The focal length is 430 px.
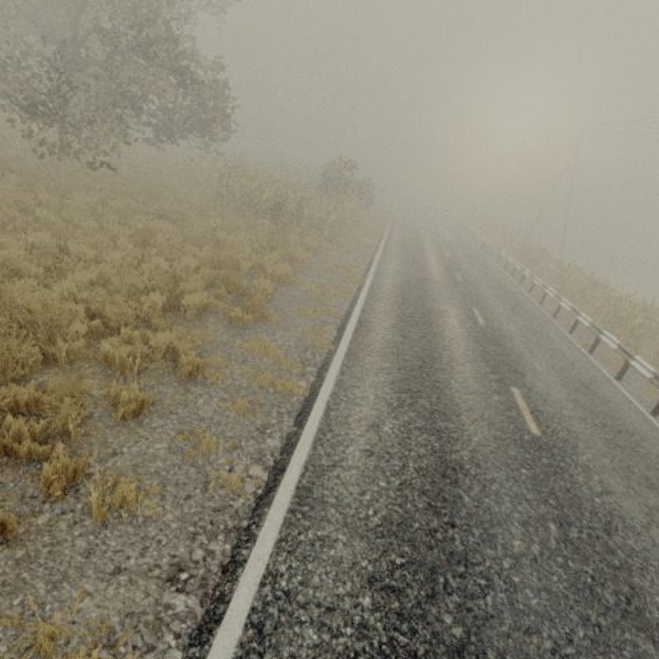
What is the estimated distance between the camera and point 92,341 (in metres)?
6.47

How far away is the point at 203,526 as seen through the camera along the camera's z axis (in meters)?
4.16

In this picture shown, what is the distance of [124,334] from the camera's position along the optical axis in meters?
6.41

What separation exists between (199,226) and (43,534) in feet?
42.1

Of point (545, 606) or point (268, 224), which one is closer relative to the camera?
point (545, 606)

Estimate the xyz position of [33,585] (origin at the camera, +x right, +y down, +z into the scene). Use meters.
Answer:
(-2.32, 2.00, 3.19)

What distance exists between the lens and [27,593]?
3128mm

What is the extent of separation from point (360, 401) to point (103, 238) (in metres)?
7.10

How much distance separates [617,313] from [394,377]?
1300 cm

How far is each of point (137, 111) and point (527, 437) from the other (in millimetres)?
15971

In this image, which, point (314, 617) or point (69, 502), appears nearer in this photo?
point (314, 617)

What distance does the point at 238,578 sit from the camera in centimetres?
367

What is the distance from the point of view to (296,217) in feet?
60.4

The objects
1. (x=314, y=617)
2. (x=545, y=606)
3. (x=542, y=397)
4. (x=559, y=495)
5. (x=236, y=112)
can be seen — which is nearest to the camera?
(x=314, y=617)

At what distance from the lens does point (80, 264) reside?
799cm

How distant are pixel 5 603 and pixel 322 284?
417 inches

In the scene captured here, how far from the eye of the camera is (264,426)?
587 centimetres

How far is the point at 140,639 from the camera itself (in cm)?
311

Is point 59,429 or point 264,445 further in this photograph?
point 264,445

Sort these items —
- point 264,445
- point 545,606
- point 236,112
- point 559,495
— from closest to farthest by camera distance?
point 545,606 → point 264,445 → point 559,495 → point 236,112

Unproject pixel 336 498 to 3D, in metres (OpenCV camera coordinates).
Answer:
(0.06, 1.90, 4.83)
